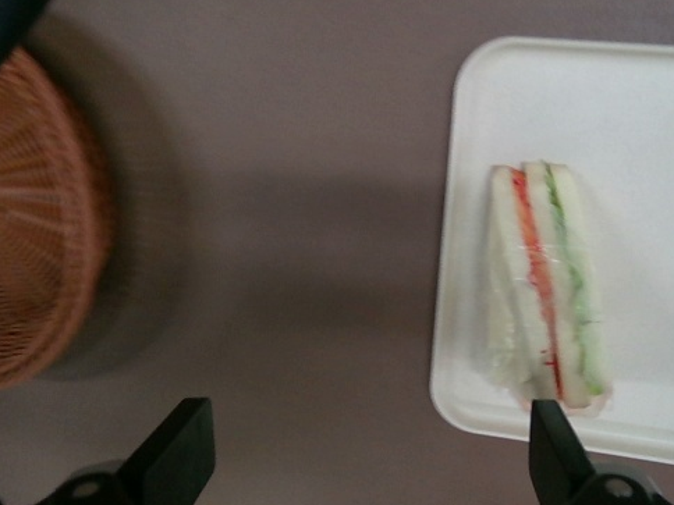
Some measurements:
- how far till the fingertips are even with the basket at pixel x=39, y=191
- 23.9cm or so.
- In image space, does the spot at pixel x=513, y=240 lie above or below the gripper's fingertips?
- The spot at pixel x=513, y=240 appears above the gripper's fingertips in the image.
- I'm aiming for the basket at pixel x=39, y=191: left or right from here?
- Left, as far as I can tell.
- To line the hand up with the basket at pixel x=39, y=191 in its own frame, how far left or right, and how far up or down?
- The gripper should go 26.1cm to the left and 4.4cm up.
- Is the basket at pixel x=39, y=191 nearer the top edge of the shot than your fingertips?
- Yes.
